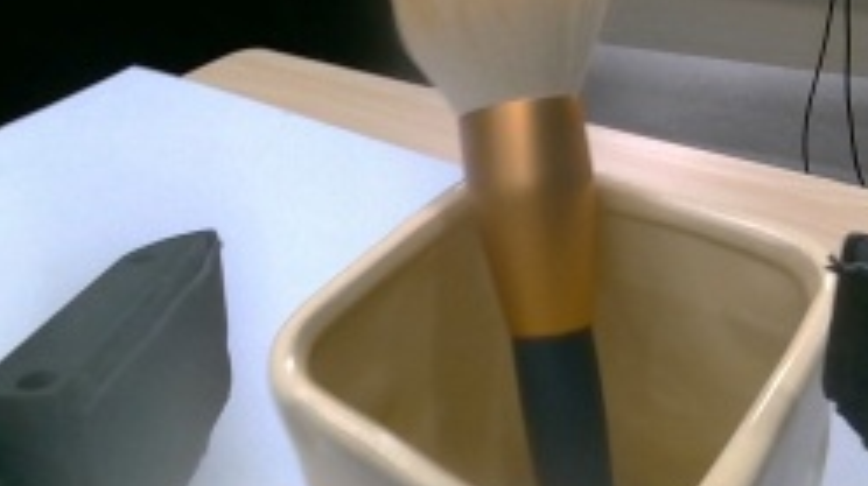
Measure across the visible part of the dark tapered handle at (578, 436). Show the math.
True size ≈ 1.5 cm
Opposite edges: (530, 443), (607, 432)
Size in pixels = sqrt((607 - 530)^2 + (443 - 432)^2) = 78 px
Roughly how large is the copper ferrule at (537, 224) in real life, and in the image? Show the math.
True size ≈ 4.5 cm
Opposite edges: (517, 104), (555, 332)
Size in pixels = sqrt((555 - 517)^2 + (332 - 104)^2) = 231 px
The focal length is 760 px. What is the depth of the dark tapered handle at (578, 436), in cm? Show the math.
Depth = focal length * true size / size in pixels = 760 * 1.5 / 78 = 14.6 cm
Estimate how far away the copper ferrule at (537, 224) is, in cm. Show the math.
Depth = focal length * true size / size in pixels = 760 * 4.5 / 231 = 14.8 cm
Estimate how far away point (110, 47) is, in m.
1.078
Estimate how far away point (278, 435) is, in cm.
25.9
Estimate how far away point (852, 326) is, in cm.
8.8
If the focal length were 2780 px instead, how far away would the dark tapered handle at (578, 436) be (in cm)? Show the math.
Depth = focal length * true size / size in pixels = 2780 * 1.5 / 78 = 53.5 cm
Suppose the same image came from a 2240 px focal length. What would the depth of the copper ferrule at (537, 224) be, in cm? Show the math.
Depth = focal length * true size / size in pixels = 2240 * 4.5 / 231 = 43.6 cm
